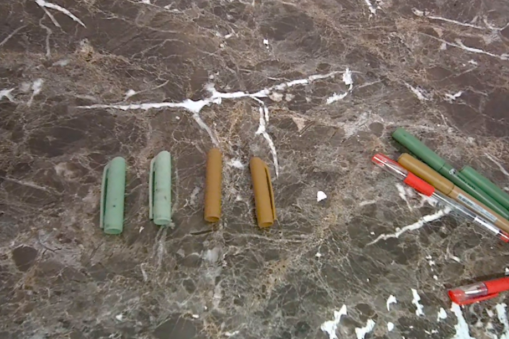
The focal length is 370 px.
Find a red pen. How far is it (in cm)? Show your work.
Location: (385, 162)
Endpoints: (373, 156), (507, 241)
Size in pixels = √((507 - 373)² + (241 - 156)²) = 159 px
Physical size ≈ 15.2 cm
Depth = focal length · physical size / size in pixels = 370 · 15.2 / 159 = 35.4 cm
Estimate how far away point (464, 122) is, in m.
0.42
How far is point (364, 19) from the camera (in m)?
0.46
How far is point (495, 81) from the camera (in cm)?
46.6
